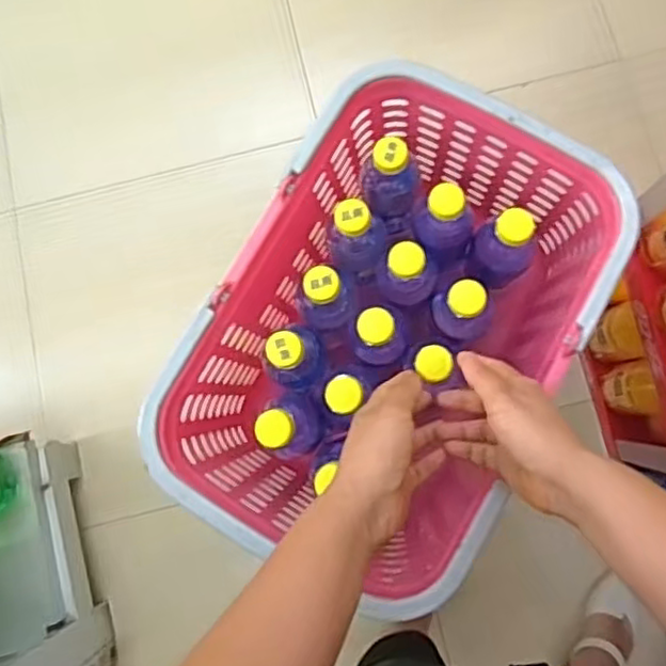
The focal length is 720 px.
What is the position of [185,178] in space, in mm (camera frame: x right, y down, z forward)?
(-296, -318, 1435)

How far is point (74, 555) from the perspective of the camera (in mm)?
1226

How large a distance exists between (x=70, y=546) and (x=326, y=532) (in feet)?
3.026

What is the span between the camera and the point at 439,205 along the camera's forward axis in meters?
0.598

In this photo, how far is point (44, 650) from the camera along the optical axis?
3.700ft

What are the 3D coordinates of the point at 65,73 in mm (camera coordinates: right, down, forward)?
(-529, -523, 1399)

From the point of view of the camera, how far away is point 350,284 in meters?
0.717

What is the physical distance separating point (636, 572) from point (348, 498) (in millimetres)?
167

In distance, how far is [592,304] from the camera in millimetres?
577

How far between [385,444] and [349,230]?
212 mm

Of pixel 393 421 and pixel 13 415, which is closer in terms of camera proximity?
pixel 393 421

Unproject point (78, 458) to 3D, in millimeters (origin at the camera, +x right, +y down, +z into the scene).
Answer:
(-443, 210, 1329)

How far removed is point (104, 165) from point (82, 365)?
391 mm

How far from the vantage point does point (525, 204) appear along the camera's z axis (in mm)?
708

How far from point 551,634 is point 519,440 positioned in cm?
87.5

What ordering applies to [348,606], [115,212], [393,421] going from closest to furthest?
1. [348,606]
2. [393,421]
3. [115,212]

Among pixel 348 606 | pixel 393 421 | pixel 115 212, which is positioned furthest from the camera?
pixel 115 212

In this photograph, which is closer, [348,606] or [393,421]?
[348,606]

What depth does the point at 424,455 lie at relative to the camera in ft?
1.851

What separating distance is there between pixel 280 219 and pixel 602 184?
11.00 inches

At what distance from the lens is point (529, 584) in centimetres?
122.4

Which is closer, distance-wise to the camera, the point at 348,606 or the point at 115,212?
the point at 348,606

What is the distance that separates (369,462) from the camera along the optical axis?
1.526 ft
